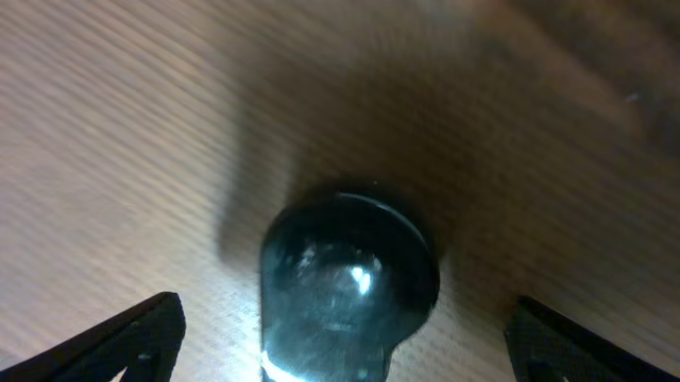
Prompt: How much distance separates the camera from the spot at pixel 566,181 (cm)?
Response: ~8.6cm.

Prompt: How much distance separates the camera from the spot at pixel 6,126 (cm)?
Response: ~11.7cm.

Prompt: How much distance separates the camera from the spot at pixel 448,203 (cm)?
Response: ~9.3cm.

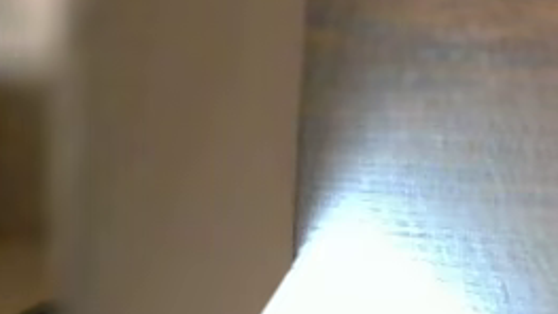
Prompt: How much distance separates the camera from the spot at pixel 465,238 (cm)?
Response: ~17.5cm.

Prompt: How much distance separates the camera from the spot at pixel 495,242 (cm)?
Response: ~17.3cm.

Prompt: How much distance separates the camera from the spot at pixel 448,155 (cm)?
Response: ~17.2cm.

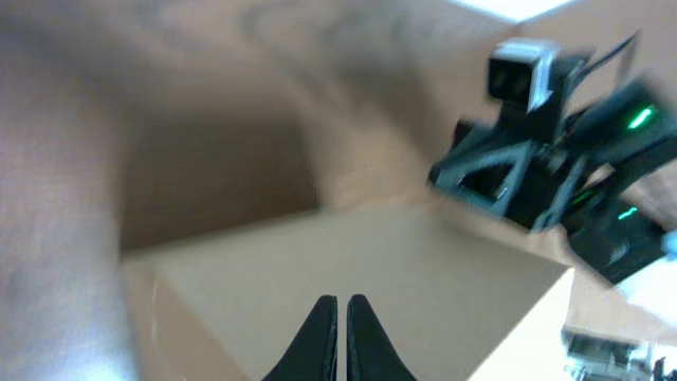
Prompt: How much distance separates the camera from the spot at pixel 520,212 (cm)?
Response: ~26.5cm.

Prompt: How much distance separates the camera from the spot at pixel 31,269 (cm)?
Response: ~20.7cm.

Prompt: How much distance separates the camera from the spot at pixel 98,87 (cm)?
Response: ~23.6cm.

